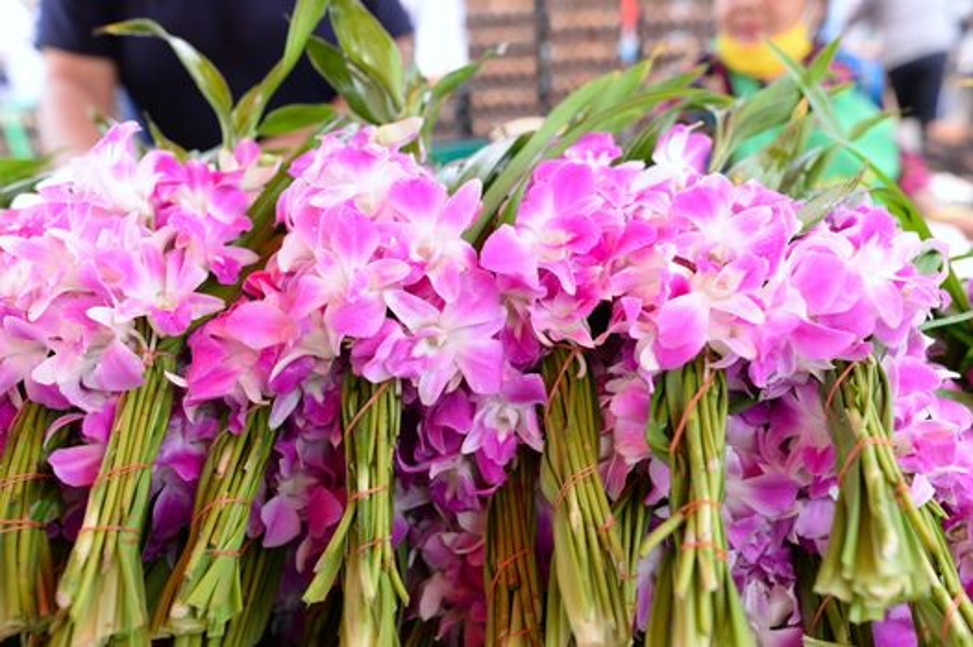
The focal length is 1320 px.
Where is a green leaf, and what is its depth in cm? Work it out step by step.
Pixel: (578, 124)
Edge pixels: (465, 233), (692, 73)
Size in pixels = sqrt((692 - 465)**2 + (233 - 73)**2) = 278 px
True size ~ 18.0 cm
Distance from the camera = focal length * true size / size in pixels = 1320 * 18.0 / 278 = 85.5 cm
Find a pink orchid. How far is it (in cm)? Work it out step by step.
Pixel: (454, 339)
Edge pixels: (457, 385), (465, 276)
Size in pixels = sqrt((465 - 457)**2 + (385 - 276)**2) = 109 px
True size ~ 5.8 cm
Distance from the camera = focal length * true size / size in pixels = 1320 * 5.8 / 109 = 70.2 cm
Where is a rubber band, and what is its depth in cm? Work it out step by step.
Pixel: (689, 409)
Edge pixels: (670, 453), (711, 372)
Size in pixels = sqrt((711 - 670)**2 + (453 - 372)**2) = 91 px
True size ~ 4.6 cm
Distance from the camera = focal length * true size / size in pixels = 1320 * 4.6 / 91 = 66.7 cm
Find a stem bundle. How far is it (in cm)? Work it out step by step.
Pixel: (217, 533)
Edge pixels: (187, 633), (258, 407)
Size in pixels = sqrt((258 - 187)**2 + (633 - 407)**2) = 237 px
True size ~ 12.7 cm
Distance from the camera = focal length * true size / size in pixels = 1320 * 12.7 / 237 = 70.7 cm
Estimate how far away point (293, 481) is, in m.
0.76
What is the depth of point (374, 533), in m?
0.69
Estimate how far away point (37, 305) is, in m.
0.72
